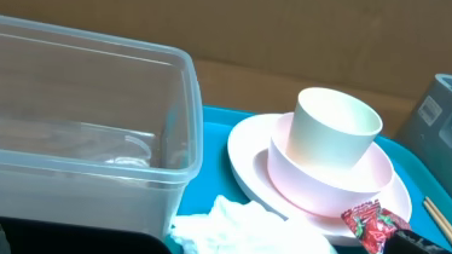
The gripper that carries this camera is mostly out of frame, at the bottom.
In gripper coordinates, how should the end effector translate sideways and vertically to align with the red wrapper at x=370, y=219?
right 0.129 m, down 0.133 m

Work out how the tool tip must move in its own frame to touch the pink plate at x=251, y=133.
right 0.059 m, down 0.150 m, forward 0.313 m

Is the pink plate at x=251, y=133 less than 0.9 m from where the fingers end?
yes

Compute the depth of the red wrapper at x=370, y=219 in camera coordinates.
0.293 m

